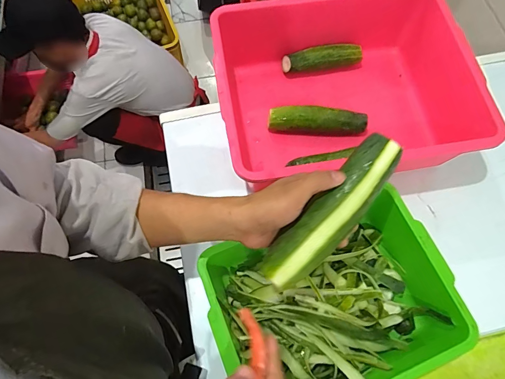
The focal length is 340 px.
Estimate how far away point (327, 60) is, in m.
0.624
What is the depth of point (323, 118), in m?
0.582
